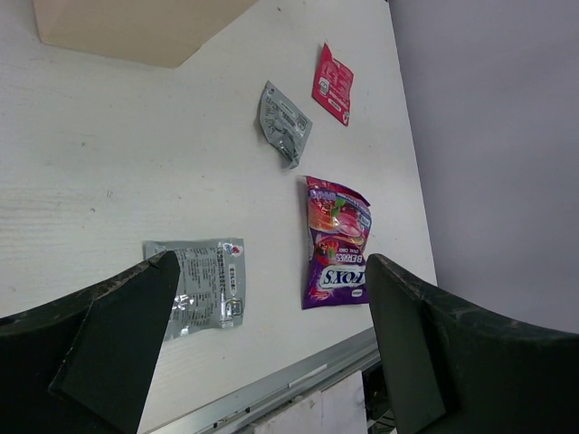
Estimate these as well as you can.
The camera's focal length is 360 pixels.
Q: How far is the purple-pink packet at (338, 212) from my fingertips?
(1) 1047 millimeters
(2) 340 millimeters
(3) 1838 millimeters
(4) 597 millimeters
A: 2
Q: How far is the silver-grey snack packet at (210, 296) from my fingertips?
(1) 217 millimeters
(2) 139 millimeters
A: 1
